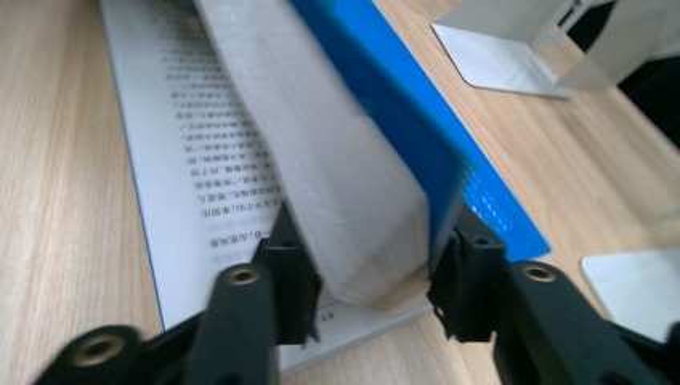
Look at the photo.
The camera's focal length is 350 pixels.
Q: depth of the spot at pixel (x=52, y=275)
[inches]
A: around 4.7 in
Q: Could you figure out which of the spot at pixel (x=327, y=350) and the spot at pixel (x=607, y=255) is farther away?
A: the spot at pixel (x=607, y=255)
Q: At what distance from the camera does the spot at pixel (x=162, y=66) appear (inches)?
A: around 7.2 in
